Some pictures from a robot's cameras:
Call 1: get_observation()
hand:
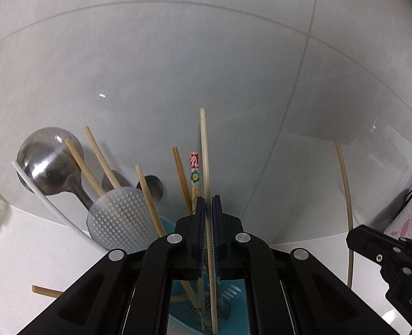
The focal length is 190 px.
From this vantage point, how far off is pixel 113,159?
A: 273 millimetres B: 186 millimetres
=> B
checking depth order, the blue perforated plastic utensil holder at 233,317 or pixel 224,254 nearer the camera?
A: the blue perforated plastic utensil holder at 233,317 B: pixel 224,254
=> B
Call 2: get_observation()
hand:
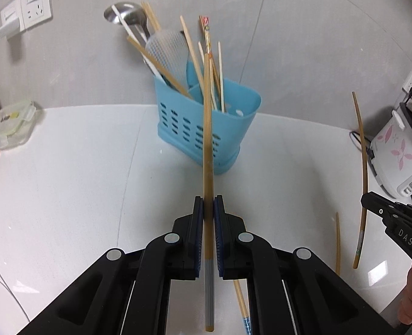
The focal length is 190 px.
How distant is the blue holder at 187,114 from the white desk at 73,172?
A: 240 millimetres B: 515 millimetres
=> A
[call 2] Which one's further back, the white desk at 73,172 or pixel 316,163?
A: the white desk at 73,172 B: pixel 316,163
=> B
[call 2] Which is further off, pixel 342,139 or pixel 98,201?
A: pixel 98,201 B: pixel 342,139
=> B
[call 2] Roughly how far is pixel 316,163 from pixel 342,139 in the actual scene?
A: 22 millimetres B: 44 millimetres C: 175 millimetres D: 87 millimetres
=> C
